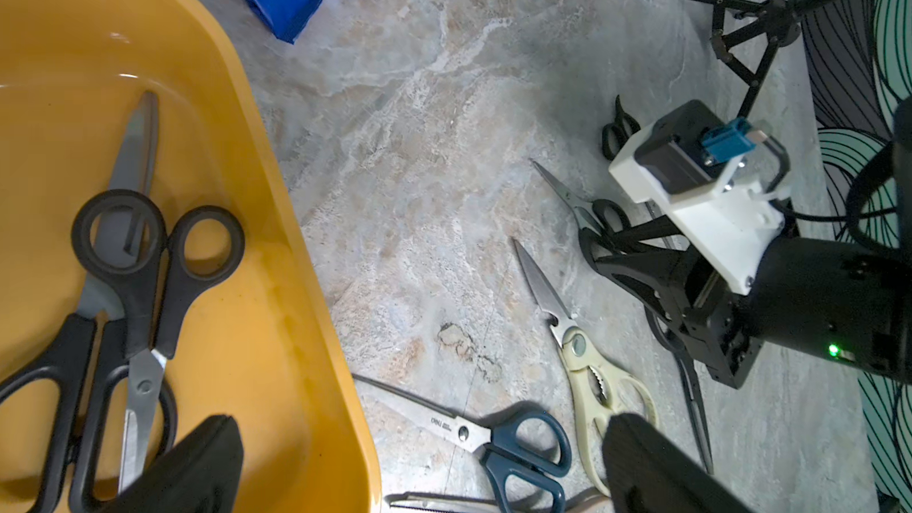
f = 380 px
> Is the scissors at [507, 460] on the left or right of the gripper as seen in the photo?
right
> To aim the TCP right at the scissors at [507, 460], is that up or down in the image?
down
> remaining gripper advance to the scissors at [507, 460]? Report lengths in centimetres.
9.1 centimeters
